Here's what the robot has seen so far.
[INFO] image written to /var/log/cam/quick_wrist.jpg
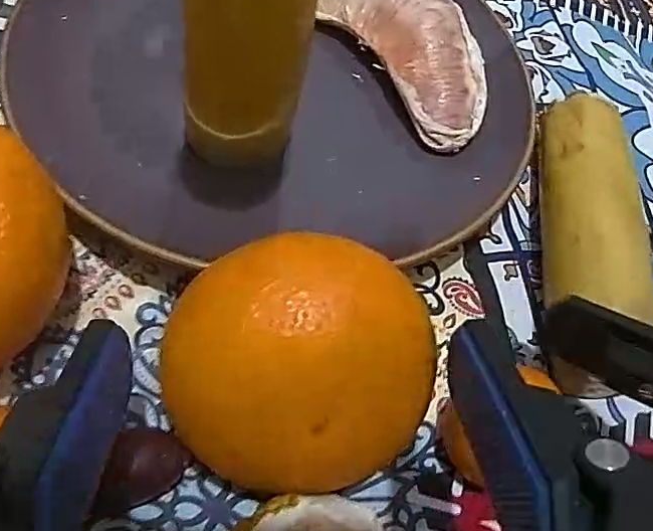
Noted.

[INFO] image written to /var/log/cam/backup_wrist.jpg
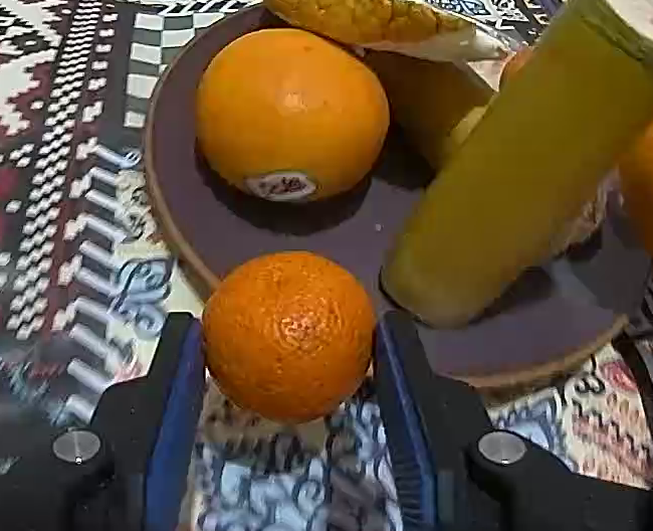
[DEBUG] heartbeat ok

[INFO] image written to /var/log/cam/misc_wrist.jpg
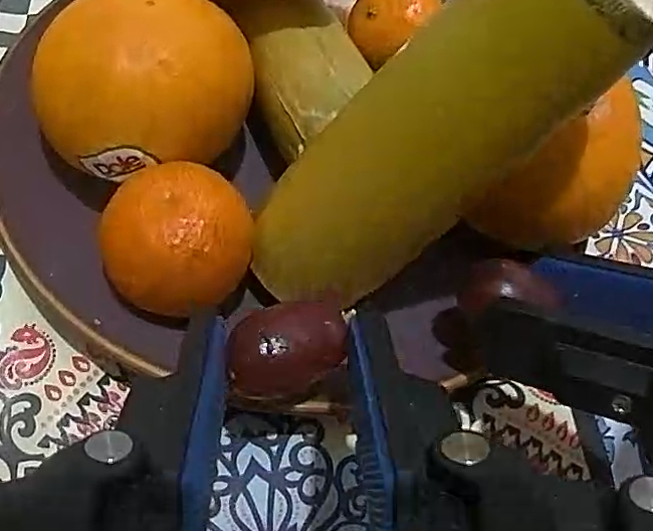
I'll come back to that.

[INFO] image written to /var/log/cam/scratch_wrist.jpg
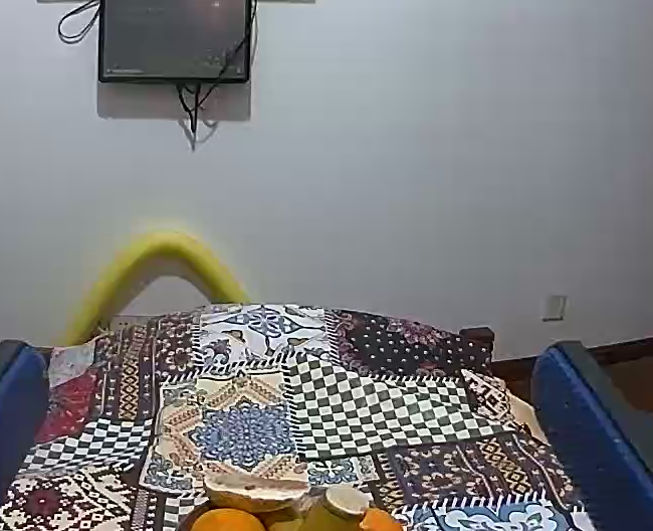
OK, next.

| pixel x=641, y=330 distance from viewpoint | 2.160 metres |
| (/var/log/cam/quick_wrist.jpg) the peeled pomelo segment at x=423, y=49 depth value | 0.215 metres |
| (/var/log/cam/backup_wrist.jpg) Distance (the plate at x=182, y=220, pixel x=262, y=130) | 0.036 metres |
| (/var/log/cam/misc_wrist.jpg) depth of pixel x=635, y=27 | 0.096 metres |
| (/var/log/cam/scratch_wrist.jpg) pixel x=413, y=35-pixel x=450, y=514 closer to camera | pixel x=450, y=514 |
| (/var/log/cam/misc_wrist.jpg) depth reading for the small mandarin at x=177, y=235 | 0.135 metres |
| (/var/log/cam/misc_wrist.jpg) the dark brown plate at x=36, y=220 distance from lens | 0.148 metres |
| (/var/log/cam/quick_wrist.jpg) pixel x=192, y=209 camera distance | 0.179 metres |
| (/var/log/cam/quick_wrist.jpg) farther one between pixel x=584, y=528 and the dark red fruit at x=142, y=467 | the dark red fruit at x=142, y=467 |
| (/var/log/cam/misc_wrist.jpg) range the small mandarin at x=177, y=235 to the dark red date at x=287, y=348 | 0.038 metres |
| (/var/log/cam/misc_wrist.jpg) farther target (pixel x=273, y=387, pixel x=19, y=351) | pixel x=19, y=351 |
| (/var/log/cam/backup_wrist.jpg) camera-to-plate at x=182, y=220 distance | 0.181 metres |
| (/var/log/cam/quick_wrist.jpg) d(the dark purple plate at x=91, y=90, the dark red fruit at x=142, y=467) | 0.125 metres |
